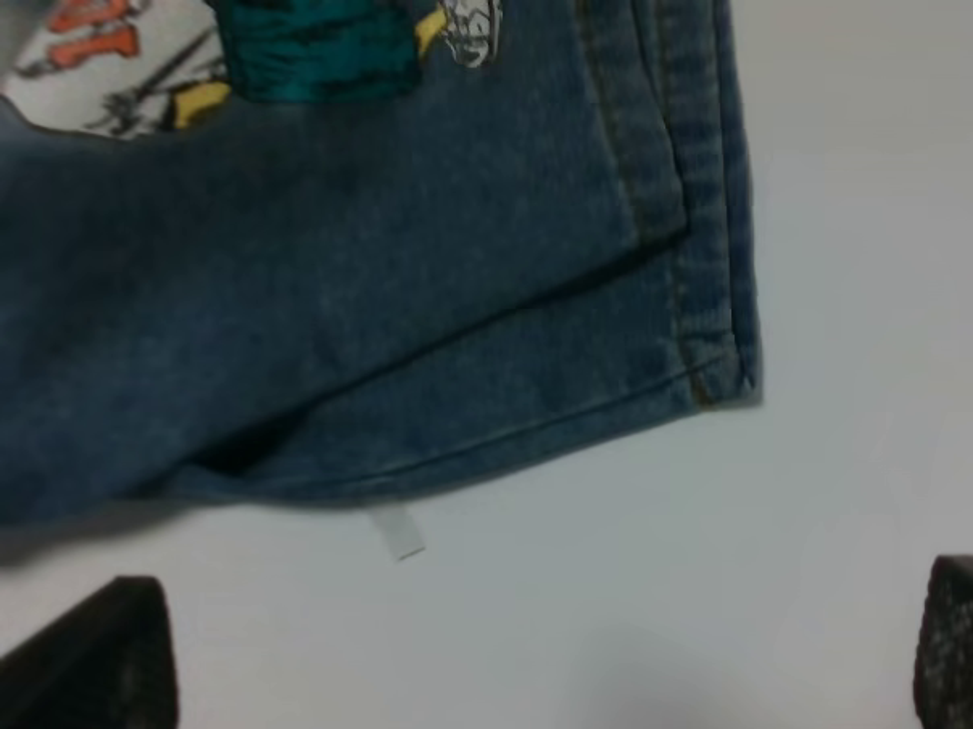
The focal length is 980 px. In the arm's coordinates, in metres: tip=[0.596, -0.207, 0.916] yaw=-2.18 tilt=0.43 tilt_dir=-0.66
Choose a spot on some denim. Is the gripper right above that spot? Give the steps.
Denim: pixel (474, 277)
Spot straight below the gripper: (494, 508)
Gap right in the image ≈ -0.006 m
Gap up in the image ≈ 0.068 m
Image right, in the arm's axes = (cos(yaw), sin(yaw)) = (cos(-2.18), sin(-2.18)) = (-0.572, -0.820)
Image up, in the arm's axes = (-sin(yaw), cos(yaw)) = (0.820, -0.572)
Move = gap right · image right + gap up · image up = -0.006 · (-0.572, -0.820) + 0.068 · (0.820, -0.572) = (0.059, -0.034) m
Goal = tip + move = (0.596, -0.207) + (0.059, -0.034) = (0.655, -0.241) m
Length of the move = √(0.059² + (-0.034)²) = 0.068 m
Lined up (within 0.02 m)? 0.068 ≥ 0.02, so no
